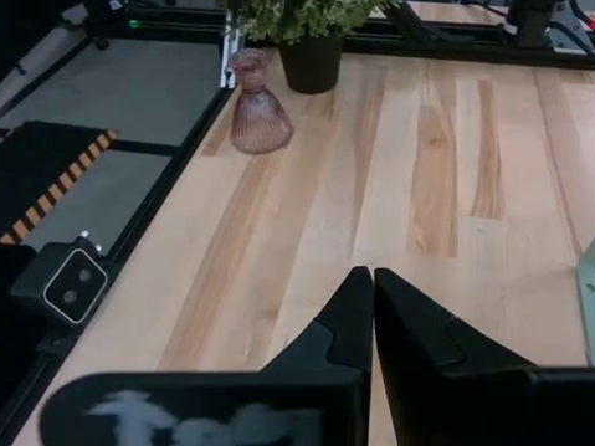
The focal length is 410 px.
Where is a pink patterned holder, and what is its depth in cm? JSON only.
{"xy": [261, 134], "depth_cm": 42.2}
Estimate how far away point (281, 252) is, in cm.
34.5
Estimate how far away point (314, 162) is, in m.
0.420
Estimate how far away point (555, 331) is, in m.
0.293
